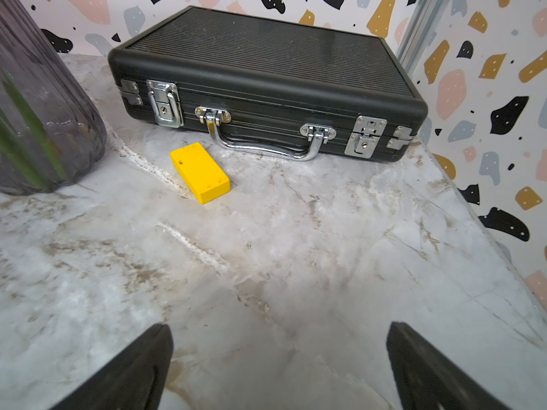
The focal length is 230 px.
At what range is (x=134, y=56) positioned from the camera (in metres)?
0.208

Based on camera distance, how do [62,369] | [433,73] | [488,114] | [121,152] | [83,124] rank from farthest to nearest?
[433,73], [488,114], [121,152], [83,124], [62,369]

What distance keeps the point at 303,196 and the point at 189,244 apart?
0.357ft

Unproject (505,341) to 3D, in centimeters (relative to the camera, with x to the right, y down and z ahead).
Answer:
(16.6, 9.1, 15.9)

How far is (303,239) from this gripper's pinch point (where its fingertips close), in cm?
10.2

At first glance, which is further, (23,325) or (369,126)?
(369,126)

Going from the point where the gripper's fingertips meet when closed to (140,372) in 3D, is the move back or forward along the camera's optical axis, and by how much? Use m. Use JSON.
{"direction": "back", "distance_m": 0.017}

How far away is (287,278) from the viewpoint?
17.2 cm

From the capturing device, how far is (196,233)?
18.7cm

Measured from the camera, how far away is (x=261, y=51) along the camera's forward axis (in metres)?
0.249

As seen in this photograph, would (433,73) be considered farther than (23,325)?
Yes

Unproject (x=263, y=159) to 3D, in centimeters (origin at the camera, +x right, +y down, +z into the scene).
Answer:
(-1.0, -4.5, 24.6)

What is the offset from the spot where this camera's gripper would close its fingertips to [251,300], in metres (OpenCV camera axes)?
(-0.019, 0.012, 0.065)

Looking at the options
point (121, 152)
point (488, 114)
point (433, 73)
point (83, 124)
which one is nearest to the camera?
point (83, 124)

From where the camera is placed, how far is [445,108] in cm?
35.1

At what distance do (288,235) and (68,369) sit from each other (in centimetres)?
15.2

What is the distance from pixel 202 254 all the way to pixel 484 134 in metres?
0.375

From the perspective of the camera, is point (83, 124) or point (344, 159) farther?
point (344, 159)

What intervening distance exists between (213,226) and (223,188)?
3.4 centimetres

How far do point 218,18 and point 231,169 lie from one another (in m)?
0.214

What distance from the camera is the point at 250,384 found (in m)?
0.133

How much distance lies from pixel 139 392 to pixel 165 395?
59mm

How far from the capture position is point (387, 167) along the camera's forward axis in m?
0.261

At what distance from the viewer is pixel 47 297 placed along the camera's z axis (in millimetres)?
151

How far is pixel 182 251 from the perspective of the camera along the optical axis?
17.7 cm

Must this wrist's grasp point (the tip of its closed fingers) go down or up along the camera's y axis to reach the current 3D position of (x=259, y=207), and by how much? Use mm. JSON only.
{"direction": "up", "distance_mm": 48}

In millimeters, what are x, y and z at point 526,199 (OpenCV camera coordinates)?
(284, -6, 248)
